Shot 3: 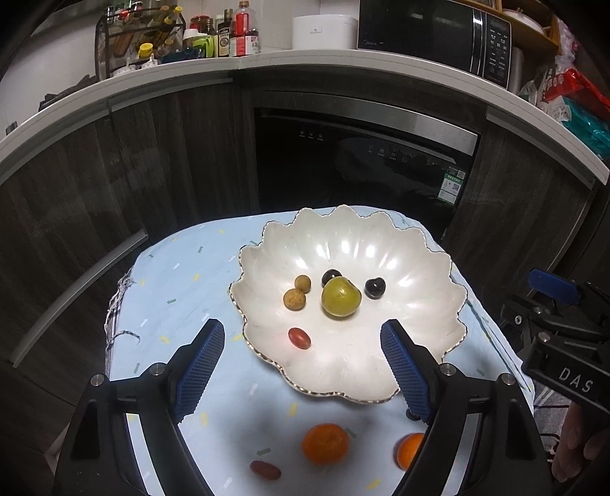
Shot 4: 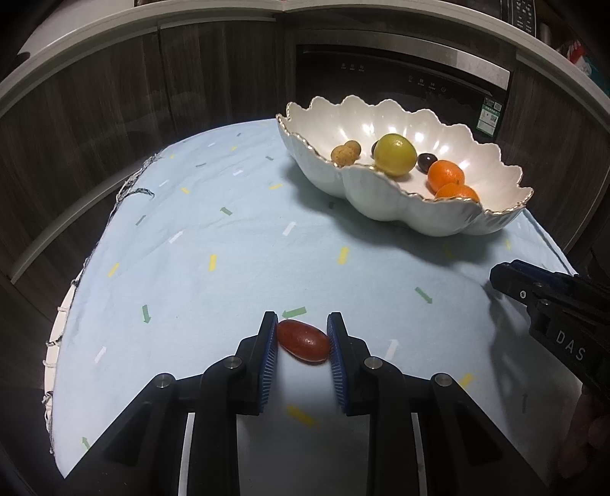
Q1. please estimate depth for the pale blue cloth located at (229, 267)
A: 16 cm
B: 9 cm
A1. A

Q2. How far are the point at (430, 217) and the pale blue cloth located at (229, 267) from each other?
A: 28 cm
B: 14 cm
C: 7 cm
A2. B

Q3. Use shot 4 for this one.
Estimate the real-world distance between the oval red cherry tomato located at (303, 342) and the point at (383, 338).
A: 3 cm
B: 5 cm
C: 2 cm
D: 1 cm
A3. B

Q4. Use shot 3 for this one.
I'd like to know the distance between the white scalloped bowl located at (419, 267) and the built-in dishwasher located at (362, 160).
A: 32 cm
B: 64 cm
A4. A

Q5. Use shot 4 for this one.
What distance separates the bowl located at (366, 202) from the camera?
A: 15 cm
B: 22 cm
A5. A

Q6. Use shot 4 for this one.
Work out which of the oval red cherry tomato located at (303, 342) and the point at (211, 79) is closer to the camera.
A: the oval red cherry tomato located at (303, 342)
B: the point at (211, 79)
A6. A

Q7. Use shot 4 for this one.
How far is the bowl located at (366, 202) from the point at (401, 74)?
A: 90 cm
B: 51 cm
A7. B

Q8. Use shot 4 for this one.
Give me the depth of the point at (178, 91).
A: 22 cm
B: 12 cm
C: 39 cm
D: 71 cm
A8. C

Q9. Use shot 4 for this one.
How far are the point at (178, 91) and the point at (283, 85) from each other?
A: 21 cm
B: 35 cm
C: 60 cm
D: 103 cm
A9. B

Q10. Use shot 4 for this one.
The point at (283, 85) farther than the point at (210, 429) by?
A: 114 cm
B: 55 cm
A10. B

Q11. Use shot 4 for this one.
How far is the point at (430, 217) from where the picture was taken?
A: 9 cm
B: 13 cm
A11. B

